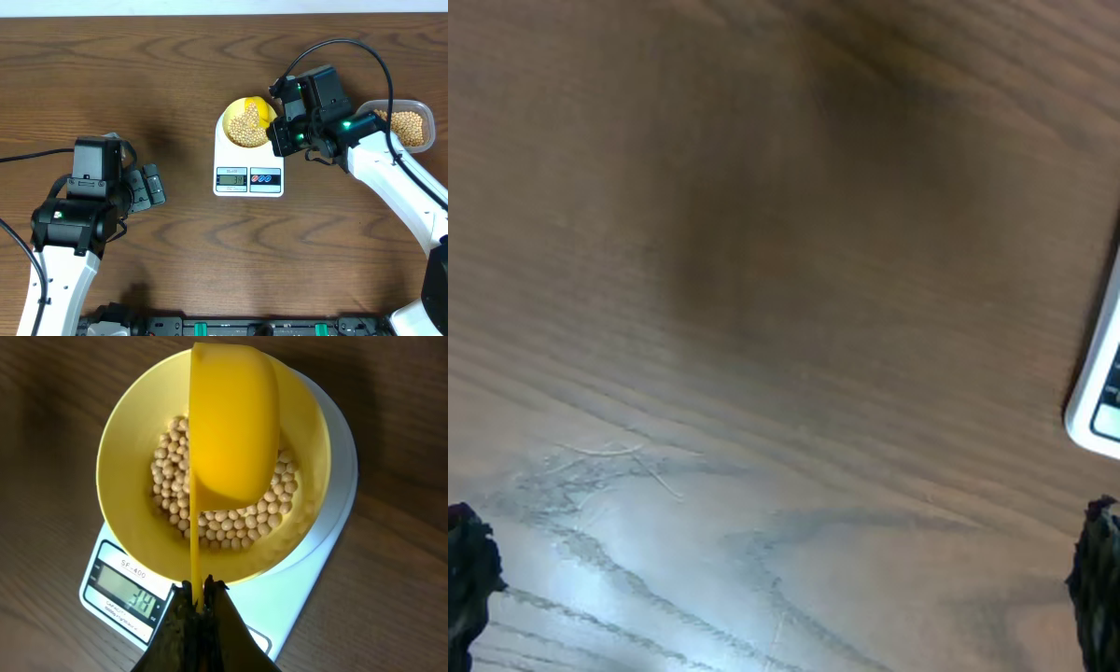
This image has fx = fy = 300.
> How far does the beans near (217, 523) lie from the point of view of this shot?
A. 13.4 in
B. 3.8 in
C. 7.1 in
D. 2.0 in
C
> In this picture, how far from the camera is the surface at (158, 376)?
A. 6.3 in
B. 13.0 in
A
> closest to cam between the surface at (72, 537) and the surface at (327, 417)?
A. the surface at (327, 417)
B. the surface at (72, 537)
A
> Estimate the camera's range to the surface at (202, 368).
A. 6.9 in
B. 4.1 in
B
